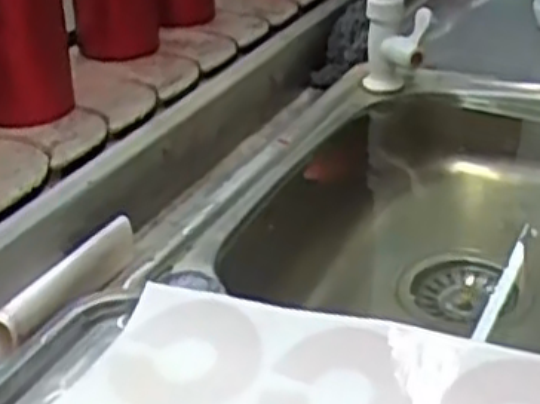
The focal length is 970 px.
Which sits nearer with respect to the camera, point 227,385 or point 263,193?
point 227,385

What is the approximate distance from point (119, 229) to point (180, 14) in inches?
18.14

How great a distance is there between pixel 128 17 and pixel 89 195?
349 mm

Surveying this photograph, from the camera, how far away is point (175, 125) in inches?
31.56

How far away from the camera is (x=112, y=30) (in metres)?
1.015

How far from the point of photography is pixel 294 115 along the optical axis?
102.3cm

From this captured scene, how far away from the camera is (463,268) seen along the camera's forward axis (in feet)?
2.384

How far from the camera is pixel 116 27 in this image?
3.319ft

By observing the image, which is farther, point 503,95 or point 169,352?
point 503,95

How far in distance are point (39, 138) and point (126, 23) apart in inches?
9.04

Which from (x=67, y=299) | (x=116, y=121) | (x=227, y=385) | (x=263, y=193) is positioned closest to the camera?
(x=227, y=385)

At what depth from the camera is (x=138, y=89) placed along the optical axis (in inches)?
36.46

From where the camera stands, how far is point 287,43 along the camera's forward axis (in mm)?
1002

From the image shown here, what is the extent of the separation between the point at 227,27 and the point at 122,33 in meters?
0.127

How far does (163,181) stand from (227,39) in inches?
11.35

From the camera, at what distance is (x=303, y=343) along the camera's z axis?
1.804 ft

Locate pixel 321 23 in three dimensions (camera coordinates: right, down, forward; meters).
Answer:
(0.055, -0.193, 1.041)

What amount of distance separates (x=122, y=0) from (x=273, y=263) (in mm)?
393

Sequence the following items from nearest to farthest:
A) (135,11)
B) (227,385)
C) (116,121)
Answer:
1. (227,385)
2. (116,121)
3. (135,11)

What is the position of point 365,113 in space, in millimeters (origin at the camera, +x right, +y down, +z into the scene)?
(90, -83, 910)

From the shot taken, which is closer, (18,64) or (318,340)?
(318,340)

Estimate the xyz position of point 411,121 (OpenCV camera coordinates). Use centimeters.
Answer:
(13.4, -7.6, 90.9)

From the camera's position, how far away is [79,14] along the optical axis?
3.305ft
